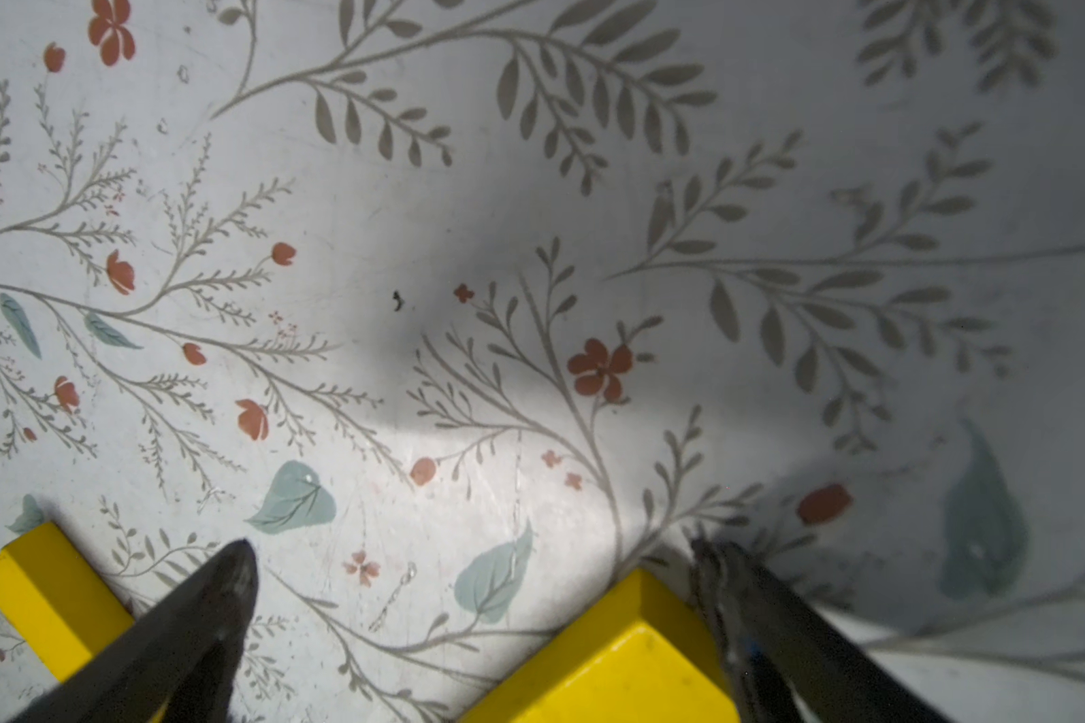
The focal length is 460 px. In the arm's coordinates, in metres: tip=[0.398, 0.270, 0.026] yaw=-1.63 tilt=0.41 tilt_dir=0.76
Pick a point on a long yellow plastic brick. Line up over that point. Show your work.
Long yellow plastic brick: at (45, 588)
Spot straight below the gripper: (511, 524)
Offset right in the picture ~ -0.159 m
Offset up in the picture ~ -0.050 m
Picture right, in the arm's axes = (cos(yaw), sin(yaw)) = (cos(-1.63), sin(-1.63)) = (-0.059, -0.998)
Picture up, in the arm's axes = (-sin(yaw), cos(yaw)) = (0.998, -0.059)
Move = offset right * picture right + offset up * picture up = -0.159 * (-0.059, -0.998) + (-0.050) * (0.998, -0.059) = (-0.041, 0.162) m
Goal = tip + move = (0.398, 0.270) + (-0.041, 0.162) = (0.357, 0.432) m
Length of the move = sqrt((-0.041)**2 + 0.162**2) = 0.167 m
Lined up to begin with (within 0.02 m)? 0.167 >= 0.02, so no
